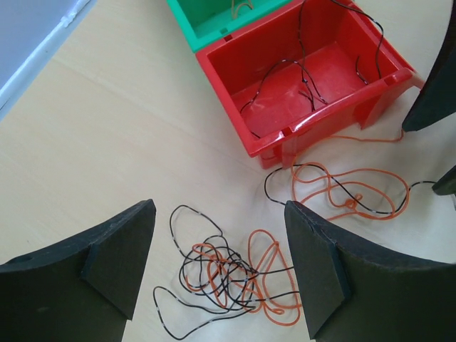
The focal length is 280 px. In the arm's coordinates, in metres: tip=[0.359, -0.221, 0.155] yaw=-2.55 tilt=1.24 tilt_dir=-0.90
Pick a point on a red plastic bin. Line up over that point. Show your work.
Red plastic bin: at (338, 35)
Where the gripper would land: (256, 236)
Error right in the picture ≈ 0.103 m
Error up in the picture ≈ 0.212 m
Picture right, in the arm's axes = (cos(yaw), sin(yaw)) = (cos(-2.55), sin(-2.55)) = (-0.830, -0.558)
Picture up, in the arm's axes = (-sin(yaw), cos(yaw)) = (0.558, -0.830)
Move = error right × picture right + error up × picture up = 0.103 × (-0.830, -0.558) + 0.212 × (0.558, -0.830) = (0.033, -0.233) m
Goal = tip + move = (0.359, -0.221) + (0.033, -0.233) = (0.392, -0.454) m
Distance to move = √(0.033² + (-0.233)²) = 0.235 m
Already lined up (within 0.02 m)? 0.235 ≥ 0.02, so no
